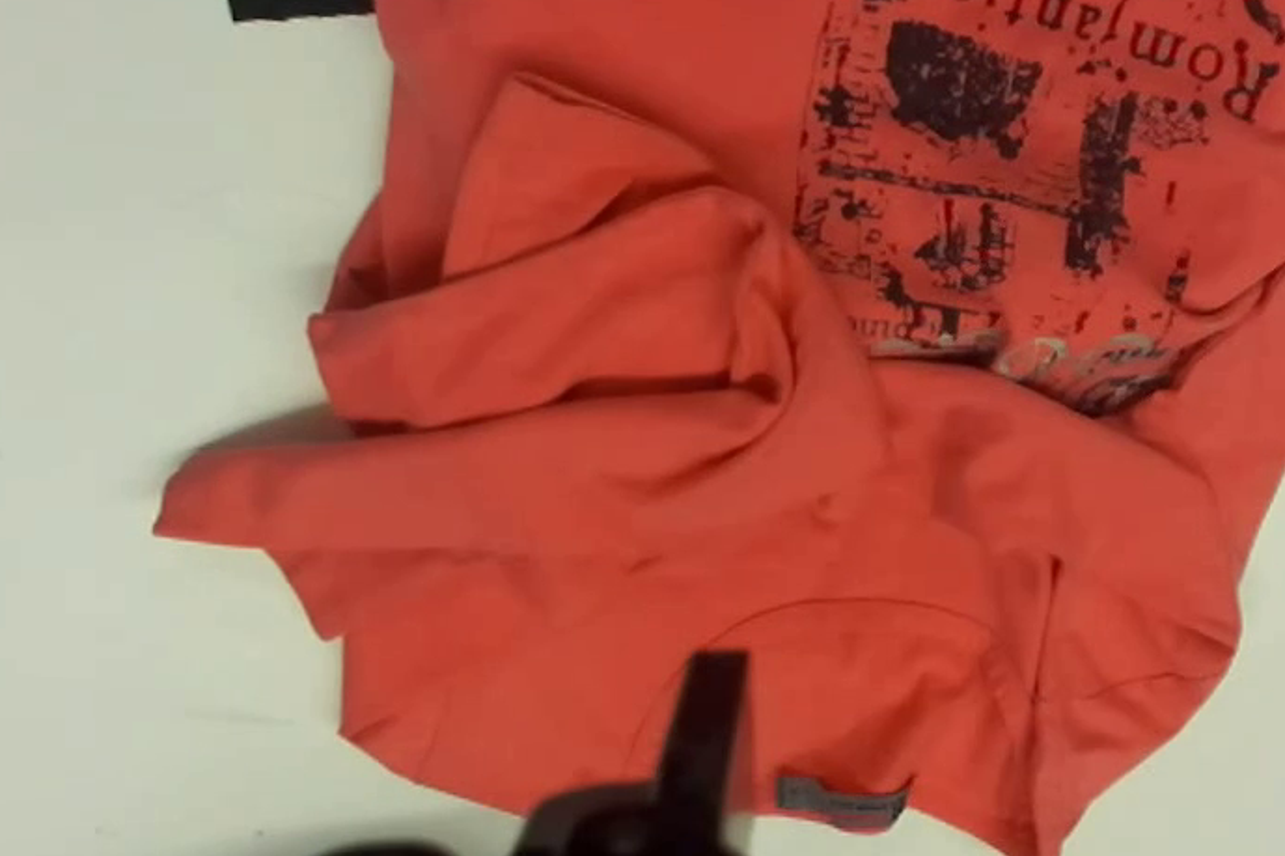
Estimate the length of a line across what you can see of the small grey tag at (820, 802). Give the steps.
Actual span: about 4.9 cm
Opposite edges: (776, 797), (902, 813)
Span in pixels = sqrt((902 - 776)^2 + (813 - 797)^2) = 127 px
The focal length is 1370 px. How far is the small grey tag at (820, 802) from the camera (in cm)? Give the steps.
Distance from the camera = focal length * actual span / span in pixels = 1370 * 4.9 / 127 = 52.9 cm
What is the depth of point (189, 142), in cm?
42.6
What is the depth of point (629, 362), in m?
0.43
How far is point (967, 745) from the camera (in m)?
0.50
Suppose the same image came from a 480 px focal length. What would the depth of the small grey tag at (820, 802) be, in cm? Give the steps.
Distance from the camera = focal length * actual span / span in pixels = 480 * 4.9 / 127 = 18.5 cm
